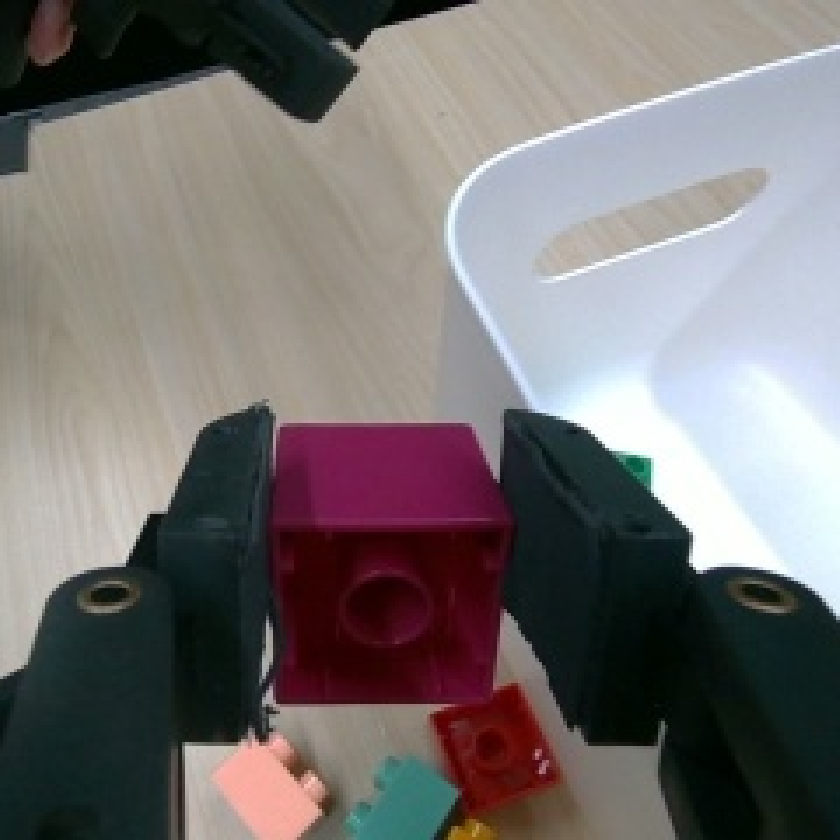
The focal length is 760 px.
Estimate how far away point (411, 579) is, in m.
0.089
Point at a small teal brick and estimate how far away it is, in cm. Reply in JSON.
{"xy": [411, 789], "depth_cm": 22.6}
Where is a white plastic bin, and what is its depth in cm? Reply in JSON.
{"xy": [810, 351], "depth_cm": 29.6}
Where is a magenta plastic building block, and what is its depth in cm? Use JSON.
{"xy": [390, 523], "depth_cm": 8.8}
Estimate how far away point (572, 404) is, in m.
0.312
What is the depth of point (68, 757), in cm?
5.0
